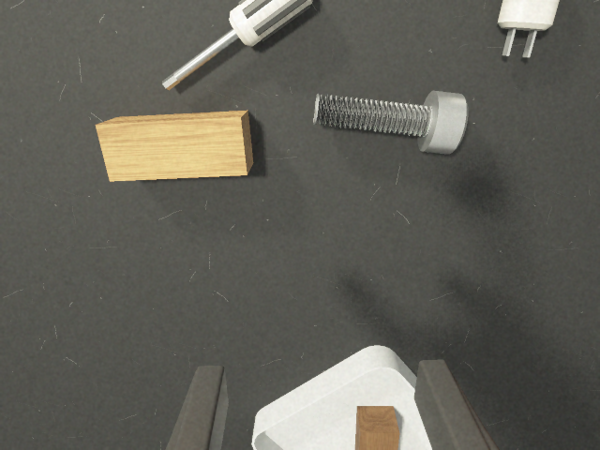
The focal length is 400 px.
fingertip-to-plug located at (526, 19) lateral offset (cm; use signs: + is right)	12.7
fingertip-to-tray located at (341, 406) lateral offset (cm; count right as positive)	3.7
fingertip-to-block located at (176, 145) lateral offset (cm; count right as positive)	-8.2
fingertip-to-block located at (376, 428) lateral offset (cm; count right as positive)	6.5
fingertip-to-bolt located at (423, 121) lateral offset (cm; count right as positive)	7.3
fingertip-to-screwdriver located at (246, 27) lateral offset (cm; positive means right)	-3.4
the plug located at (526, 19) depth (cm)	22.8
